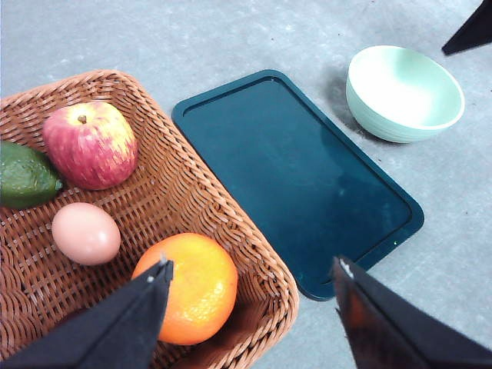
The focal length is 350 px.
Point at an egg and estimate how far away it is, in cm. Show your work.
Location: (86, 233)
Edge pixels: (60, 208), (110, 258)
Apparent span = √((110 - 60)² + (258 - 208)²) = 71 px
Actual span ≈ 5.6 cm
Distance from the camera = focal length · actual span / apparent span = 350 · 5.6 / 71 = 27.6 cm
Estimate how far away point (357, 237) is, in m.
0.351
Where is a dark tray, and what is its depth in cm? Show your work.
Location: (297, 173)
Edge pixels: (234, 81), (373, 265)
Apparent span = √((373 - 234)² + (265 - 81)²) = 231 px
Actual span ≈ 27.2 cm
Distance from the camera = focal length · actual span / apparent span = 350 · 27.2 / 231 = 41.2 cm
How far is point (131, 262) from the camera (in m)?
0.299
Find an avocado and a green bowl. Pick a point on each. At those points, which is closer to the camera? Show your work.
Avocado: at (28, 177), depth ≈ 28.3 cm
Green bowl: at (403, 91), depth ≈ 49.2 cm
Compare the depths: 28.3 < 49.2
Closer: avocado
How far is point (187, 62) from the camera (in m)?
0.462
